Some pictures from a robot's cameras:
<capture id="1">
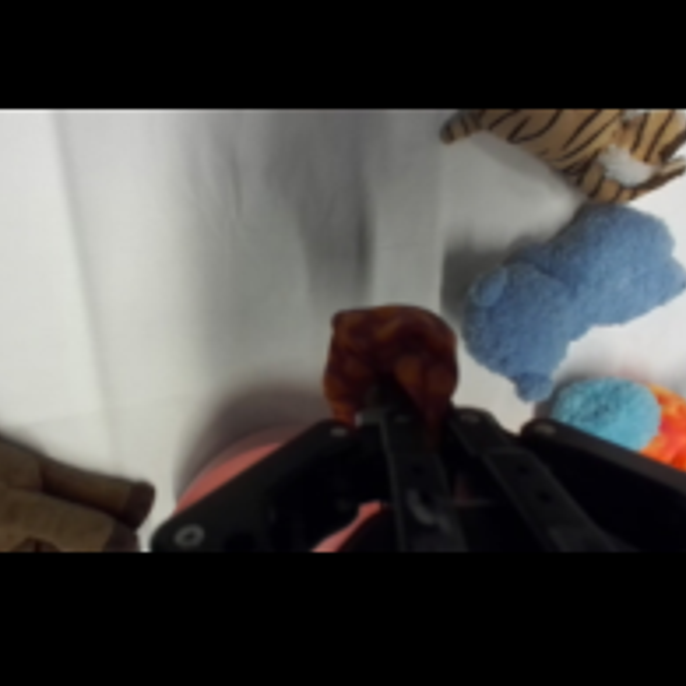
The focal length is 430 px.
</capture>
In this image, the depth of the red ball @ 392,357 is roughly 0.142 meters.
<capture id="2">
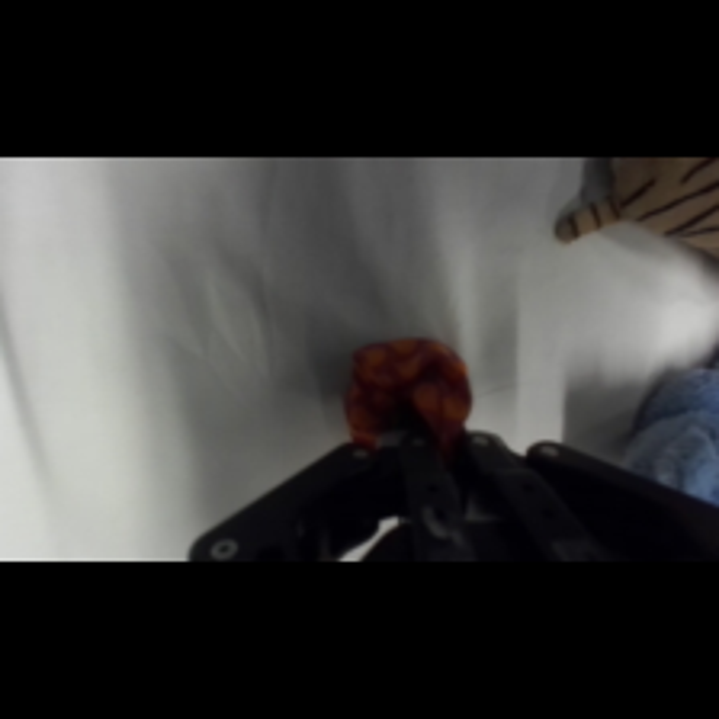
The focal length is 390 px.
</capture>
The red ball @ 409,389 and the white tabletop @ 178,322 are 0.093 meters apart.
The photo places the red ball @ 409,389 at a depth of 0.140 meters.
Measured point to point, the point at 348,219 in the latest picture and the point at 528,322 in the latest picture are 0.092 meters apart.
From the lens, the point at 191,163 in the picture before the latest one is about 0.260 meters away.
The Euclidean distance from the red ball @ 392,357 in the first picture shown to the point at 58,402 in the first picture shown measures 0.263 meters.
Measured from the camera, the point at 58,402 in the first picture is 0.292 meters away.
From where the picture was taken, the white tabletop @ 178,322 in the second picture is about 0.152 meters away.
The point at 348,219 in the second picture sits 0.155 meters from the camera.
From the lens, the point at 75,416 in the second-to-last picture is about 0.297 meters away.
